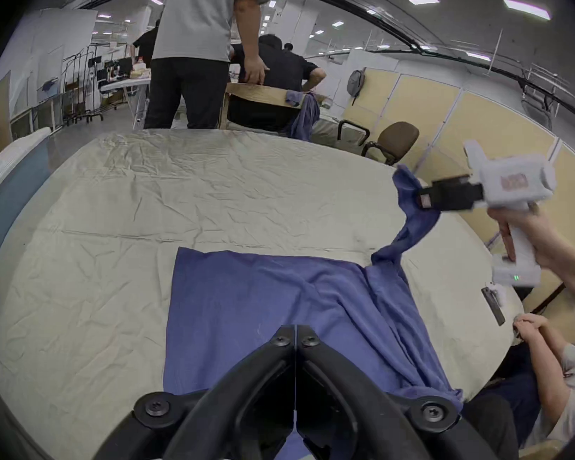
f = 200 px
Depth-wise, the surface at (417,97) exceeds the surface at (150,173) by 41.7in.
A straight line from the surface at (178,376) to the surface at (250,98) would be 44.4in long.
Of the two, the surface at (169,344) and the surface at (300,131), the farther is the surface at (300,131).
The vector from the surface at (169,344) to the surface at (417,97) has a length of 100.8in.
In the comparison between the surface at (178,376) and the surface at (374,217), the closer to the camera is the surface at (178,376).
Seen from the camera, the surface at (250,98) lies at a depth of 35.4in.
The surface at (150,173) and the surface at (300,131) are 33.8in apart.
